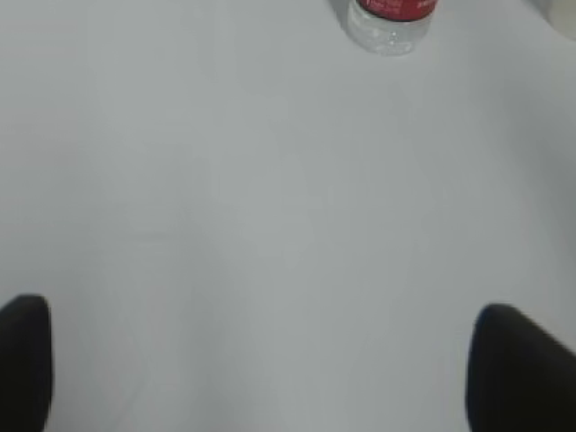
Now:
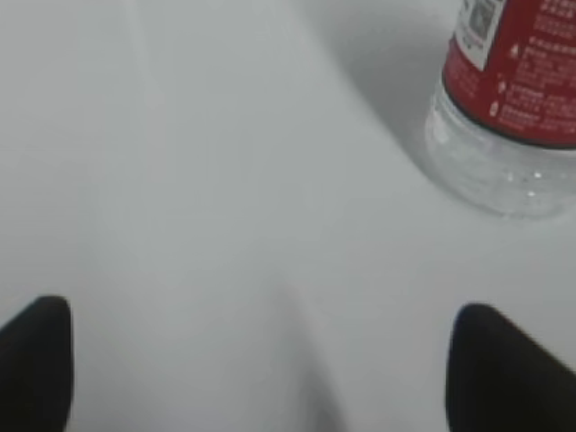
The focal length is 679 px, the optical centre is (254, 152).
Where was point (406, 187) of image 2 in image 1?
[336, 37]
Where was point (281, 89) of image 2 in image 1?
out of view
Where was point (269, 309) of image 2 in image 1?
[264, 77]
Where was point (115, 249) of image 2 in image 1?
[203, 50]
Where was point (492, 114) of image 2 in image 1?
[367, 3]
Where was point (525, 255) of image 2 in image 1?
[379, 68]
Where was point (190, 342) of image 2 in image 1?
[232, 84]
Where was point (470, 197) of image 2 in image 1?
[362, 43]
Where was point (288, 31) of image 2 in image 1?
out of view
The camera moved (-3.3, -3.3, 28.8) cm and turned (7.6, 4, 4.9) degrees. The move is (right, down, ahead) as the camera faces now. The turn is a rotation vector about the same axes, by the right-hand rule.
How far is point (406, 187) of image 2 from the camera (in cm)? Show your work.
In image 1: (336, 37)
Lens distortion: small
With the camera's turn undone = (336, 37) rotated by (-7.6, -4, -4.9) degrees = (281, 124)
Disparity in x = 281 - 406 = -125 px
Pixels from centre = 281 - 254 = 27 px
Depth = (focal length × move right - pixels from centre × move ahead) / disparity = (679 × (-3.3) - 27 × 28.8) / (-125) = (-2240.7 - 777.6) / (-125) = -3018.3 / (-125) = 24.1 cm
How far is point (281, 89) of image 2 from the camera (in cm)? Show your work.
In image 1: out of view, so can't triangulate
Depth ≈ 28.1 cm
